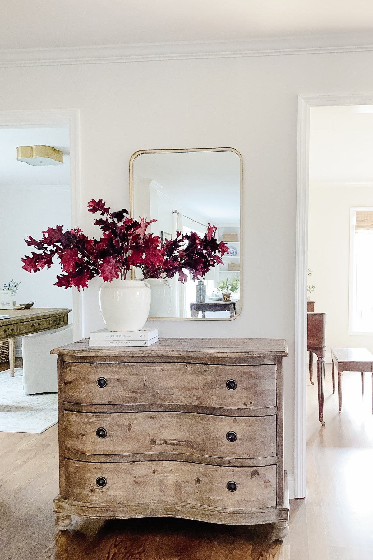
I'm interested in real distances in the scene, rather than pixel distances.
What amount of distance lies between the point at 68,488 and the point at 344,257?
5635 millimetres

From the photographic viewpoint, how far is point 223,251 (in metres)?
2.65

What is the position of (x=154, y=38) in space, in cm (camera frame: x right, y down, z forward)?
(-17, -131, 262)

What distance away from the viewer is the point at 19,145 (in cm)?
492

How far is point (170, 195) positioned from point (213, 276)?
53cm

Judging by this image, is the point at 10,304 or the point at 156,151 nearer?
the point at 156,151

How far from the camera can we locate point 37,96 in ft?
9.34

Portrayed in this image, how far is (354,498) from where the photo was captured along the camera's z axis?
8.77 feet

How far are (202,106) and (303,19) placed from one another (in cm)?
67

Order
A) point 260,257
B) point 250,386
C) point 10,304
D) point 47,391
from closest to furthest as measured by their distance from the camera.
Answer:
point 250,386
point 260,257
point 47,391
point 10,304

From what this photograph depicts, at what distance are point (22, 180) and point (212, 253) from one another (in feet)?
16.1

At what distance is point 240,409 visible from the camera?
220cm

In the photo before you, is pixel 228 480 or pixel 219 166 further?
pixel 219 166

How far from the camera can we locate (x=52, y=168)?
5.82 m

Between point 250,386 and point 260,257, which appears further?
point 260,257

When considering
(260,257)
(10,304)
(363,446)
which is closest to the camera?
(260,257)

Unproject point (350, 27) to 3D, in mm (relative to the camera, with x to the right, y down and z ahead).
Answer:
(844, -1297, 2475)

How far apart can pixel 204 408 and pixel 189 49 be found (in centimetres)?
194

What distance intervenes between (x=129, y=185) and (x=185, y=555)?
75.1 inches

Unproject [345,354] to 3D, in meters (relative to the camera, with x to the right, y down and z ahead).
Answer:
(1.55, 0.72, 4.68)

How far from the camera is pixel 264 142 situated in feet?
8.84

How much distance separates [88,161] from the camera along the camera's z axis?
2.83 m

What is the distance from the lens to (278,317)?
2719 millimetres
